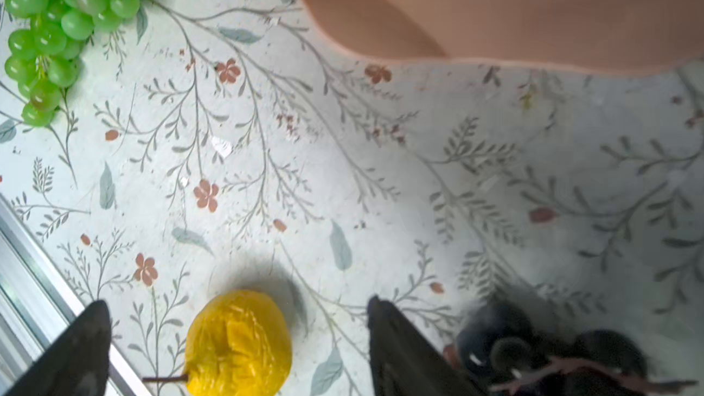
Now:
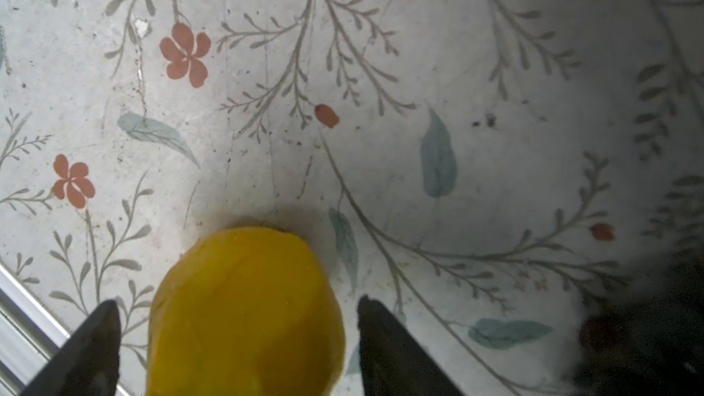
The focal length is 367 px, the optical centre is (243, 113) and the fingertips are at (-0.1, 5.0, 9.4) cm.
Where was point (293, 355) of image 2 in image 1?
[267, 365]
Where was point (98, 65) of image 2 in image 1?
[162, 202]
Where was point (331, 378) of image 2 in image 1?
[287, 376]
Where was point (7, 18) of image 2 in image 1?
[117, 179]
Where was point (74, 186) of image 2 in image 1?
[146, 272]
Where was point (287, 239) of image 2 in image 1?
[260, 296]
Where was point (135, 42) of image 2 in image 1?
[181, 189]
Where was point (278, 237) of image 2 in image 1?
[255, 294]
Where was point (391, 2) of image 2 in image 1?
[304, 166]
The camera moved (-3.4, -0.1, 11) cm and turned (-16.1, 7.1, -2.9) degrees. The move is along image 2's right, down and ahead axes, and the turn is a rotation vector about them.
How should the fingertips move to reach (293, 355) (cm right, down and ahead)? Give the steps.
Same point in image 1: (267, 365)
Lens distortion: small, but non-square pixels can throw off triangulation
Depth by eye ≈ 8.7 cm
Right of the camera ≈ 1.2 cm
Down from the camera ≈ 5.4 cm
From the fingertips = (right, down, depth) - fingertips = (1.2, 5.4, 8.7) - (-0.1, 5.0, 9.4) = (1.3, 0.4, -0.7) cm
Is that point where the fingertips would close? yes
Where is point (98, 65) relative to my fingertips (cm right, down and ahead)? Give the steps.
Same point in image 1: (162, 202)
Lens distortion: small, but non-square pixels can throw off triangulation
Depth by eye ≈ 12.5 cm
Right of the camera = (x - centre x) × depth / focal length = (98 - 243) × 12.5 / 367 = -4.9 cm
Down from the camera = (y - centre y) × depth / focal length = (65 - 113) × 12.5 / 367 = -1.6 cm
From the fingertips = (right, down, depth) - fingertips = (-4.9, -1.6, 12.5) - (-0.1, 5.0, 9.4) = (-4.8, -6.6, 3.1) cm
Is that point where the fingertips would close? no
